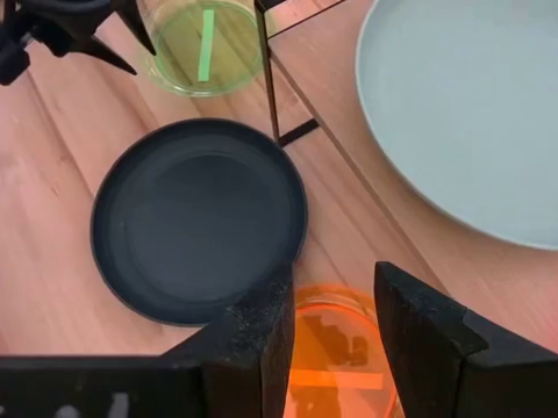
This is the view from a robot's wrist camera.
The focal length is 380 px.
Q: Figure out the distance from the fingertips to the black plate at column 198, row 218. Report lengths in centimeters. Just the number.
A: 27.5
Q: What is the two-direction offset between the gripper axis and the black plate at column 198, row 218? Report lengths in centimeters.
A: 11.1 to the left, 7.7 down
